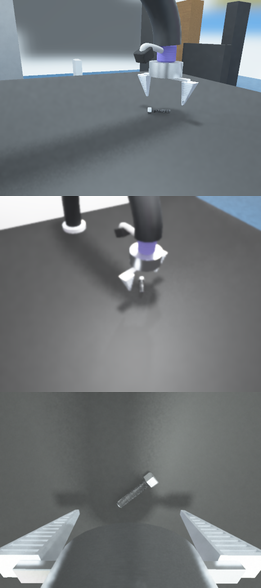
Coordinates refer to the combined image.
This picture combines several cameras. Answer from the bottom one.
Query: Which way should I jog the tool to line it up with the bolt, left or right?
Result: right
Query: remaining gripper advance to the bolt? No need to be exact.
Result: 3 cm
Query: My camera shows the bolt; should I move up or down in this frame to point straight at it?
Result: up
